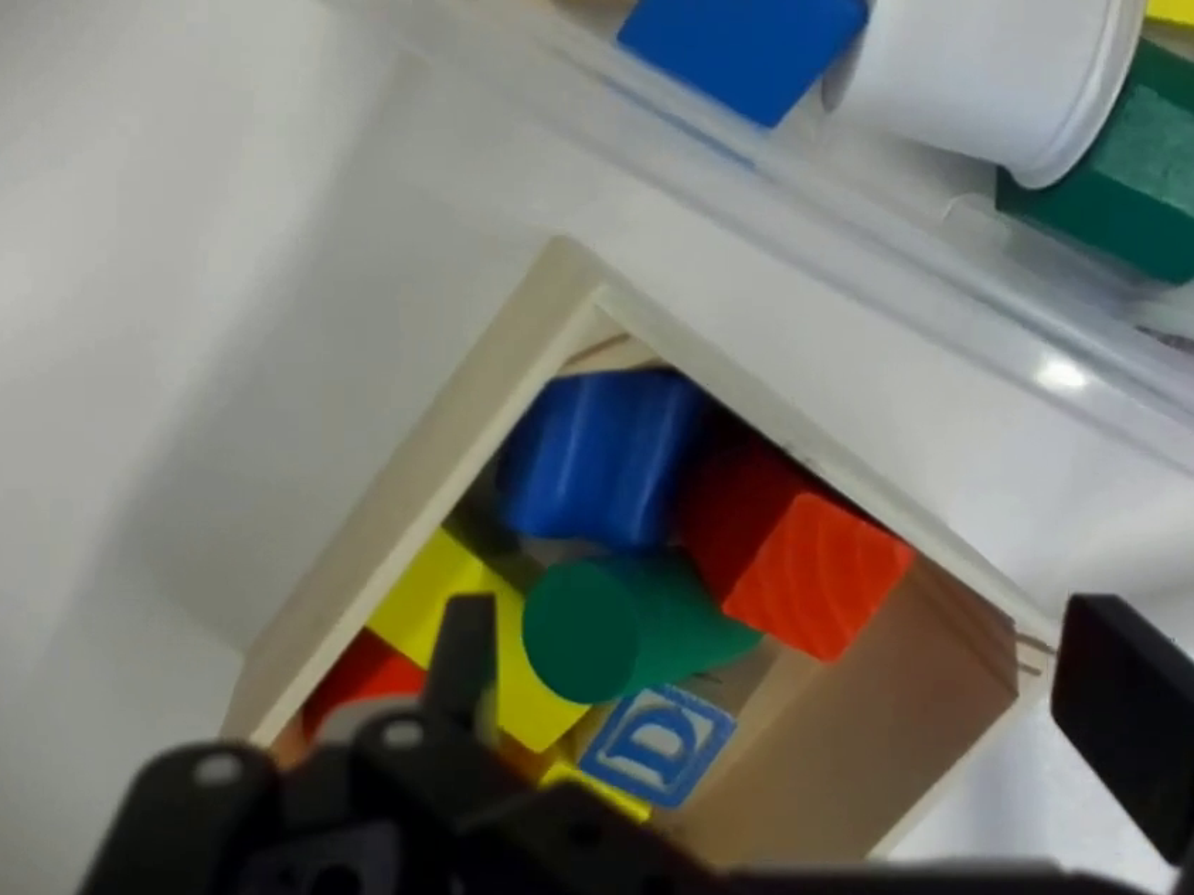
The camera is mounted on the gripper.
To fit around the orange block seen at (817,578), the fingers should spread 2.9 cm.
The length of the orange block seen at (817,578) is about 4.5 cm.
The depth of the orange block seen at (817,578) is 18.8 cm.
